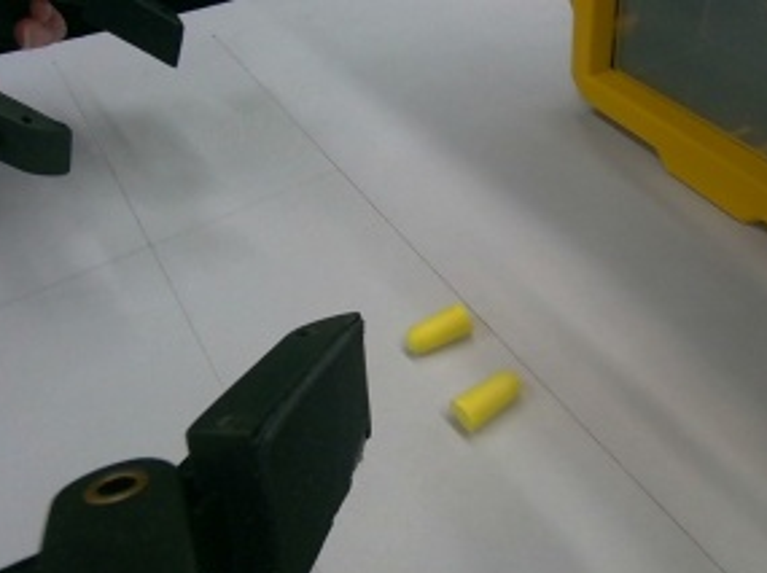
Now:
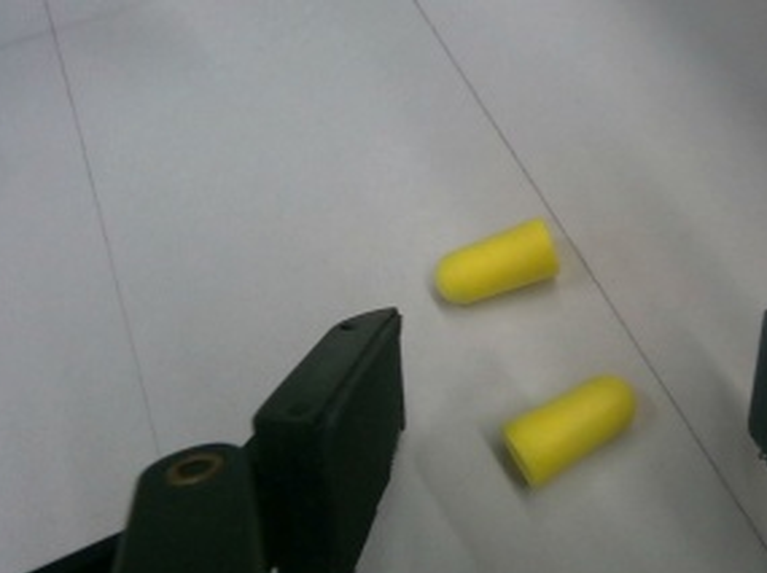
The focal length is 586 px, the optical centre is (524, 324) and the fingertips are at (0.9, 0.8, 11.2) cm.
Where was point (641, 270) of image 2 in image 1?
[519, 324]
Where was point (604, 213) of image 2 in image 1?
[495, 299]
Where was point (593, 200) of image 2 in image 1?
[488, 293]
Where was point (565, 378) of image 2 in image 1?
[481, 376]
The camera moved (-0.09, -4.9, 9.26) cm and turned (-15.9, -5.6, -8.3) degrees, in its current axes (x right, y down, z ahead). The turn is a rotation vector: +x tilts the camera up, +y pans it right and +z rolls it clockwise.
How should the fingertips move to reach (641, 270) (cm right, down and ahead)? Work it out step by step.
In image 1: (519, 324)
Lens distortion: small
Corrected for the turn = (519, 324) rotated by (15.9, 5.6, 8.3) degrees = (590, 161)
Parallax in y = 161 − 270 = -109 px
Pixels from centre = 161 − 324 = -163 px
Depth = (focal length × move down − pixels from centre × move ahead) / parallax = (586 × (-4.9) − (-163) × 9.26) / (-109) = (-2871.4 − (-1509.38)) / (-109) = -1362.02 / (-109) = 12.5 cm
Right of the camera = (x − centre x) × depth / focal length = (641 − 524) × 12.5 / 586 = 2.5 cm
Down from the camera = (y − centre y) × depth / focal length = (270 − 324) × 12.5 / 586 = -1.2 cm
Offset = (right, down, depth) − fingertips = (2.5, -1.2, 12.5) − (0.9, 0.8, 11.2) = (1.6, -2.0, 1.3) cm
Is that point where the fingertips would close? no
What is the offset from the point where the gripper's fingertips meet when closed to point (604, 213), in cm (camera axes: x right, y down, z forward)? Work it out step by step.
In image 1: (495, 299)
Lens distortion: small
Corrected for the turn = (495, 299) rotated by (15.9, 5.6, 8.3) degrees = (569, 130)
Parallax in y = 130 − 213 = -83 px
Pixels from centre = 130 − 324 = -194 px
Depth = (focal length × move down − pixels from centre × move ahead) / parallax = (586 × (-4.9) − (-194) × 9.26) / (-83) = (-2871.4 − (-1796.44)) / (-83) = -1074.96 / (-83) = 13.0 cm
Right of the camera = (x − centre x) × depth / focal length = (604 − 524) × 13.0 / 586 = 1.8 cm
Down from the camera = (y − centre y) × depth / focal length = (213 − 324) × 13.0 / 586 = -2.5 cm
Offset = (right, down, depth) − fingertips = (1.8, -2.5, 13.0) − (0.9, 0.8, 11.2) = (0.9, -3.3, 1.8) cm
Is that point where the fingertips would close? no
